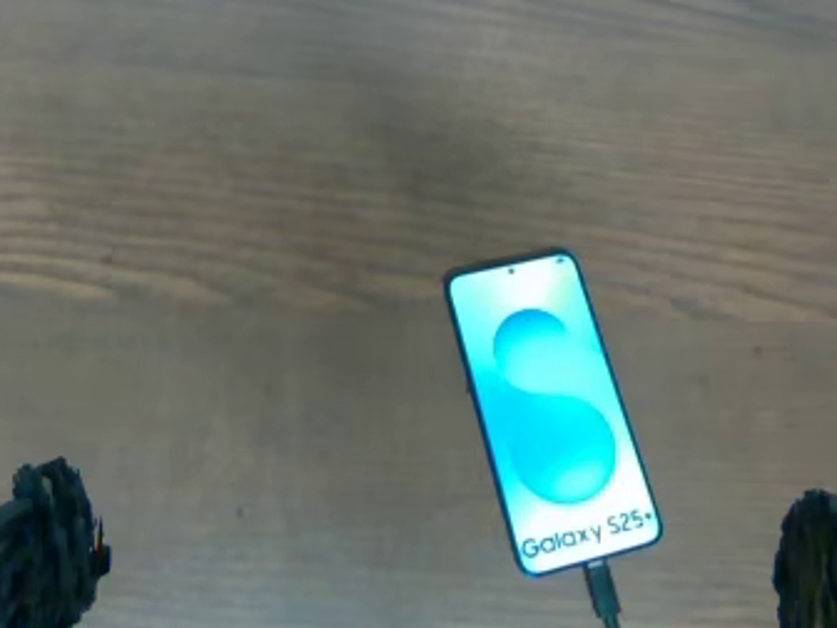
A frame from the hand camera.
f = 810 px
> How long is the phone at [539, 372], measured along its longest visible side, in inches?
Approximately 6.3 inches.
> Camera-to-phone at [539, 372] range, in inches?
The depth is 16.8 inches.
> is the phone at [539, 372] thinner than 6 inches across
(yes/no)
yes
